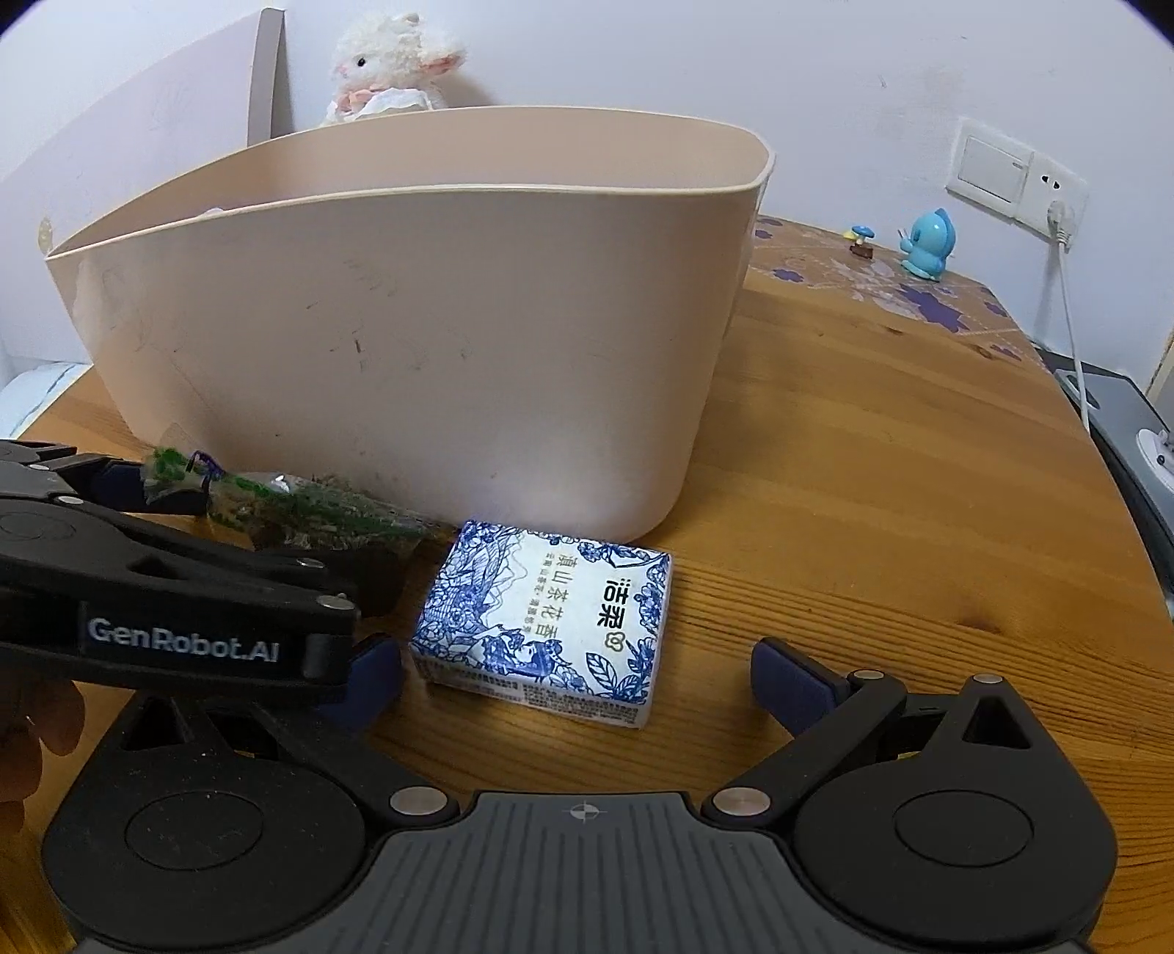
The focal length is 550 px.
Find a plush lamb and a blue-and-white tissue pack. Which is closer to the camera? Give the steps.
Plush lamb: at (392, 69), depth ≈ 35.3 cm
Blue-and-white tissue pack: at (546, 624), depth ≈ 13.0 cm
Comparison: 13.0 < 35.3
Closer to the camera: blue-and-white tissue pack
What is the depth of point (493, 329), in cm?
10.2
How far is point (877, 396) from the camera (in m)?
0.245
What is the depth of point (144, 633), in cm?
6.6
